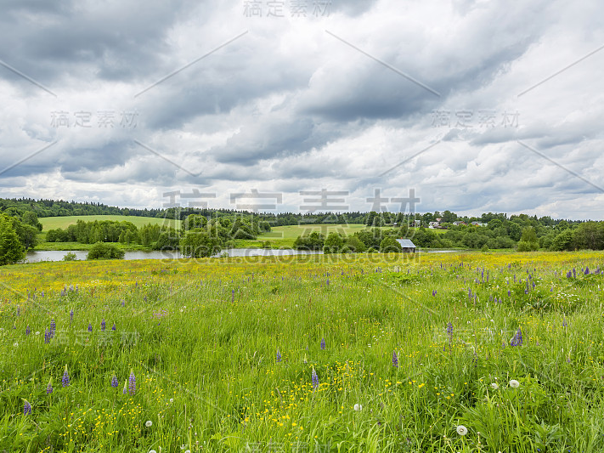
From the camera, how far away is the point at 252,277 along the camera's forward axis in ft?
44.8

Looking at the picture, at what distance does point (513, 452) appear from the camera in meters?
2.15

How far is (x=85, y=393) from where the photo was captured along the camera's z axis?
2952 millimetres

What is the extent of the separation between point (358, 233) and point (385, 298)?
6852cm

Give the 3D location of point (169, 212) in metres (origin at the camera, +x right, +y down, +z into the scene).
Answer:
(-30.96, -3.24, 66.52)

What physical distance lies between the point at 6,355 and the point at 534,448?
220 inches

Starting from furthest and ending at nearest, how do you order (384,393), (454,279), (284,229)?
(284,229) → (454,279) → (384,393)

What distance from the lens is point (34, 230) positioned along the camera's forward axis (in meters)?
53.6

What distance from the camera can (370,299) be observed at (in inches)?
289

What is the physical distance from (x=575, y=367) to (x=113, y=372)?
5.09 m

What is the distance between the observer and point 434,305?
6.77 m

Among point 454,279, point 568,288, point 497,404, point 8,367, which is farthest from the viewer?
point 454,279

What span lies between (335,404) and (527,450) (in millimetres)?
1460

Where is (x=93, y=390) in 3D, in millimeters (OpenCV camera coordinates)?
(-2307, 1813, 3101)

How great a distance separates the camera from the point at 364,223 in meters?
72.4

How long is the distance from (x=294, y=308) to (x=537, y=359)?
441 cm

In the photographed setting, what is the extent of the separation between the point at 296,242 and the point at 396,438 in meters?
66.5

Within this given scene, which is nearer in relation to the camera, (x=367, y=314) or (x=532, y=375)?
(x=532, y=375)

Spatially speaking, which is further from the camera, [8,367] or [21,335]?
[21,335]

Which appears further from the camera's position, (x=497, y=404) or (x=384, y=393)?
(x=384, y=393)

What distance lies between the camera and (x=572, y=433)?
7.29 ft

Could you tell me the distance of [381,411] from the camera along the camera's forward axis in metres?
2.47

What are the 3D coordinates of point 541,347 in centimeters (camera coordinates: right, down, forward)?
(264, 134, 337)
